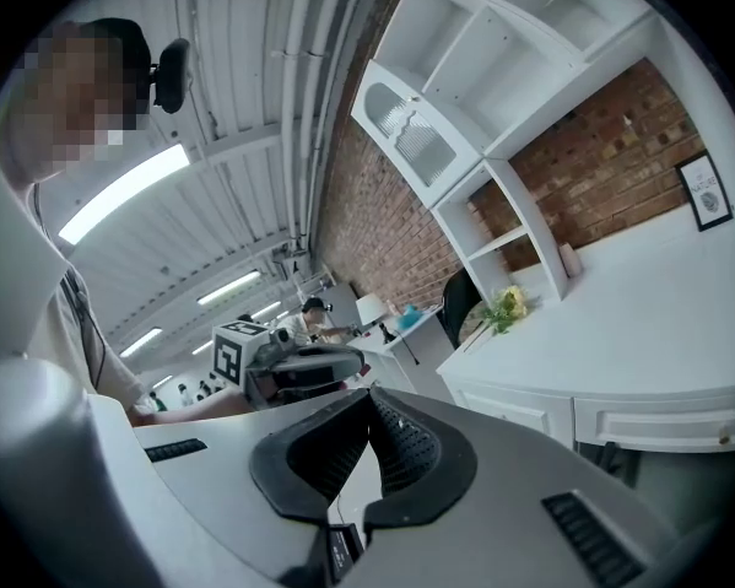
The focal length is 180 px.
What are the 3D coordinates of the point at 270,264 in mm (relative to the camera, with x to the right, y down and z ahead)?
(-2038, -627, 3620)

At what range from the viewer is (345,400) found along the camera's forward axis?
0.090 m

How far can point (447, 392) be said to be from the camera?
1.192 m

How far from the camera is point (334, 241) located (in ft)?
8.029

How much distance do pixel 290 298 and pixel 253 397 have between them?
426.5 centimetres

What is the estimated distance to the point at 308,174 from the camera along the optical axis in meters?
1.677

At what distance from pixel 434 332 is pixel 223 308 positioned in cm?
453.2

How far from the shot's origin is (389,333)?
1238 mm

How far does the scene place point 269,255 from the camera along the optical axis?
11.008 ft

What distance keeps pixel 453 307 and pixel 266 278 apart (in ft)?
13.836

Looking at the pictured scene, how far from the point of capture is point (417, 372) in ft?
3.759

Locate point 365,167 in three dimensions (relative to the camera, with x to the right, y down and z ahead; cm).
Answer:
(-2.1, -97.2, 126.7)

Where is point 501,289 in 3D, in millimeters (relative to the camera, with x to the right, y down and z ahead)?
(577, -24, 696)

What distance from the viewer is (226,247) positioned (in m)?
2.399

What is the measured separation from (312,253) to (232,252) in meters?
1.473

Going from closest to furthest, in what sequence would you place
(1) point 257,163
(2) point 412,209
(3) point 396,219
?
(2) point 412,209, (3) point 396,219, (1) point 257,163

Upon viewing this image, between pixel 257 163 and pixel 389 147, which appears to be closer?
pixel 389 147

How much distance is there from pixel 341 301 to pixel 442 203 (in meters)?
2.039

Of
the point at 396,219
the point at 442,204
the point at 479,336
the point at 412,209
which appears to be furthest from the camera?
the point at 396,219

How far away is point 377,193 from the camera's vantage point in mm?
1317

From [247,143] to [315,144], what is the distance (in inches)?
22.81

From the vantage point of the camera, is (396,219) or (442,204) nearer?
(442,204)

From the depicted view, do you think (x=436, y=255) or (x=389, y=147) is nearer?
(x=389, y=147)
